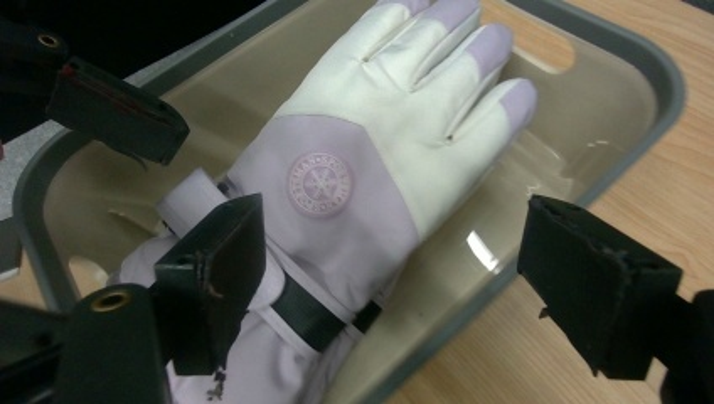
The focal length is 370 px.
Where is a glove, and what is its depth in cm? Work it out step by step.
Pixel: (372, 152)
Edge pixels: (261, 131), (411, 248)
Span in the image = √((411 − 261)² + (248 − 131)²) = 190 px
True span ≈ 8.9 cm
Distance = focal length × true span / span in the image = 370 × 8.9 / 190 = 17.3 cm
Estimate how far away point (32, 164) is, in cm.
17.6
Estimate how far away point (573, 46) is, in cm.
18.4
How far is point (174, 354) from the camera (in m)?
0.071
